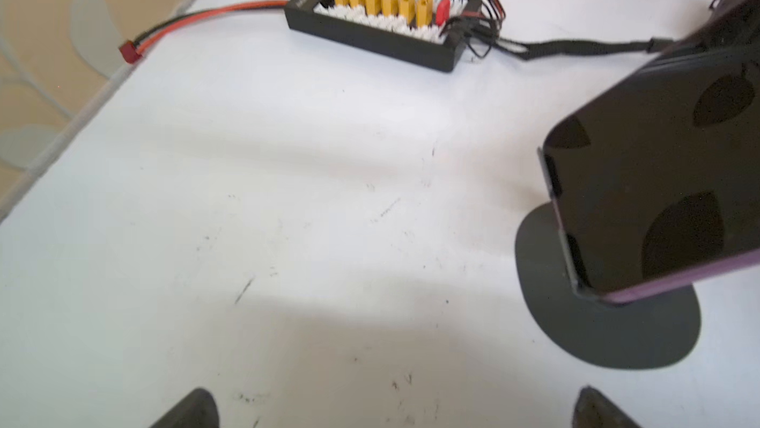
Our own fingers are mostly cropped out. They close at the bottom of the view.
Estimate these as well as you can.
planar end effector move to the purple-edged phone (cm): 9.4 right and 5.5 up
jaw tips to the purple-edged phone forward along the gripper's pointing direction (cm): 3.0
